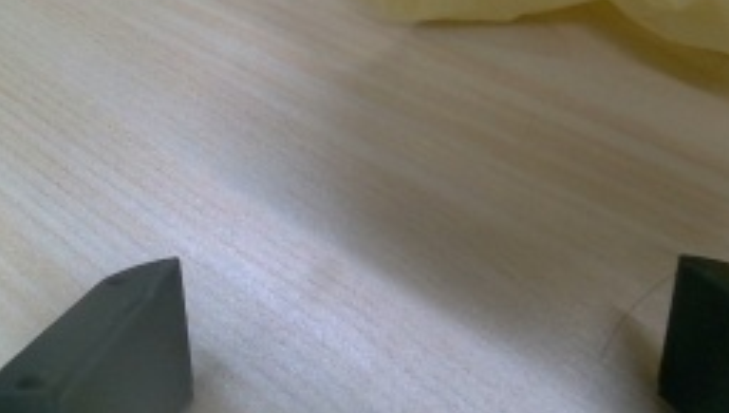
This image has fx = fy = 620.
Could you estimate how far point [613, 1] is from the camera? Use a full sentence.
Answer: In this image, the depth of point [613, 1] is roughly 0.138 m.
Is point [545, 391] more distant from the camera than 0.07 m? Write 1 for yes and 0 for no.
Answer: 1
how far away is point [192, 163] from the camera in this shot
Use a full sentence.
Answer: The distance from the camera to point [192, 163] comes out to 0.127 m.
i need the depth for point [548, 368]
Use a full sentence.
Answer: The distance between the lens and point [548, 368] is 0.103 m.
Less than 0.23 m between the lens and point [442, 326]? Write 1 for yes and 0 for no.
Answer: 1
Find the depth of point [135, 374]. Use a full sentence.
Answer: Point [135, 374] is at a depth of 0.072 m.
